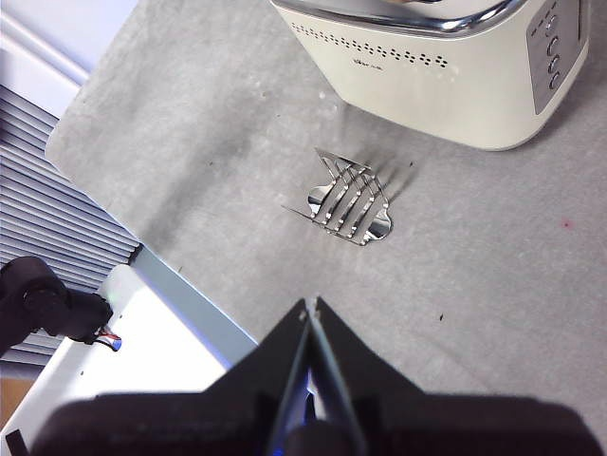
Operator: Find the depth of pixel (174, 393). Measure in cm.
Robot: Pixel (174, 393) sits about 5.7 centimeters away.
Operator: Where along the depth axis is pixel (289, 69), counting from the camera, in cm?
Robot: 62.1 centimeters.
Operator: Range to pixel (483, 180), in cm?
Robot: It's about 42.5 centimeters away.
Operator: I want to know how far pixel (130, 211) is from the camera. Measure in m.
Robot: It's 0.682 meters away.
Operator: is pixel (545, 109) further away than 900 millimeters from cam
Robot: no
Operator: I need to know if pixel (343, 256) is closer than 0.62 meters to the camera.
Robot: yes
